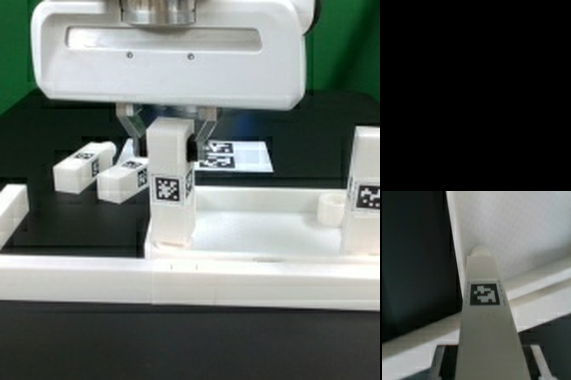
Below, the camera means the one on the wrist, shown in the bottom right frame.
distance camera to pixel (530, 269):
0.185 metres
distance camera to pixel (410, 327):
0.197 metres
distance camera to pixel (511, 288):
0.172 metres
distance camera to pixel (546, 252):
0.181 metres
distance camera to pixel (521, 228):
0.175 metres
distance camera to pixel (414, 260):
0.180 metres
